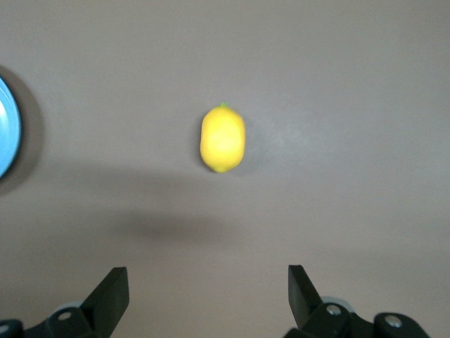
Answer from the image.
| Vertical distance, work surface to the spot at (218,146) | 0.064 m |
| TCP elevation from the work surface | 0.235 m |
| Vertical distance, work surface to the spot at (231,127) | 0.061 m |
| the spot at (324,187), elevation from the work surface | 0.000 m |
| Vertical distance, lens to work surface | 0.395 m |
